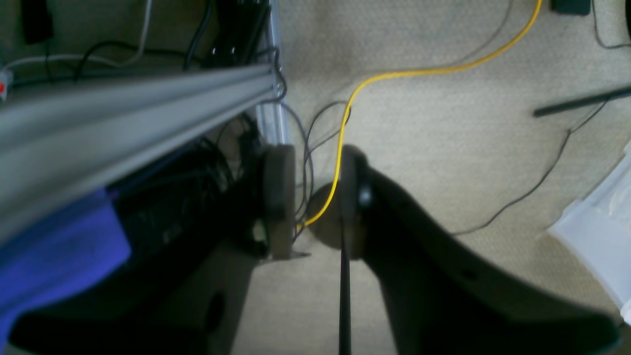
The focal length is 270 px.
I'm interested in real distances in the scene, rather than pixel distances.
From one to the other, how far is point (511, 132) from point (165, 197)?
75.0 centimetres

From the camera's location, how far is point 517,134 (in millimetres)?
609

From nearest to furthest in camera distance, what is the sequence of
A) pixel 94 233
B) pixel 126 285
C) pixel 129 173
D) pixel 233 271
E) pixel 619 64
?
1. pixel 126 285
2. pixel 233 271
3. pixel 94 233
4. pixel 129 173
5. pixel 619 64

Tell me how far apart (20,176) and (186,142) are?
0.458 ft

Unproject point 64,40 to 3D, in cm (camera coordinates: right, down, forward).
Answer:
(-64.1, -35.0, 67.8)

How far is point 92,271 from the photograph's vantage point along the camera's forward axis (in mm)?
147

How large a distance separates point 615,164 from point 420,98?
1.572ft

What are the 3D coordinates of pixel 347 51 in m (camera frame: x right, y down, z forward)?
(0.069, -0.274, 0.586)

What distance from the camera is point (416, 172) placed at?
0.67 meters

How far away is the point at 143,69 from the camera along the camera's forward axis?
0.68 metres

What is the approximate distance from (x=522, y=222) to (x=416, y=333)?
810 mm

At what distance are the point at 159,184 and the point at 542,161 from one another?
83.5 cm

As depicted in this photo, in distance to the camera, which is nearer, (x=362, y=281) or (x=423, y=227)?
(x=423, y=227)

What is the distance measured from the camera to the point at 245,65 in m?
0.41

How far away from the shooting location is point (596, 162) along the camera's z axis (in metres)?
0.61

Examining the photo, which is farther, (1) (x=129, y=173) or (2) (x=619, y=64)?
(2) (x=619, y=64)

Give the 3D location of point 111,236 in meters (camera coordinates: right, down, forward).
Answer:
(-0.119, 0.034, 0.156)

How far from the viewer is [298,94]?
63.3cm

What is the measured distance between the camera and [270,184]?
9.1cm

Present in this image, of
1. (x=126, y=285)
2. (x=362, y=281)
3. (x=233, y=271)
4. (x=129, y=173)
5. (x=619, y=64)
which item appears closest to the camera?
(x=126, y=285)

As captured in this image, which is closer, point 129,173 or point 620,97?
point 129,173

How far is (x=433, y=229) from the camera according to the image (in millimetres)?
70

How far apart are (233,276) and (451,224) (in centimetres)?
75.4
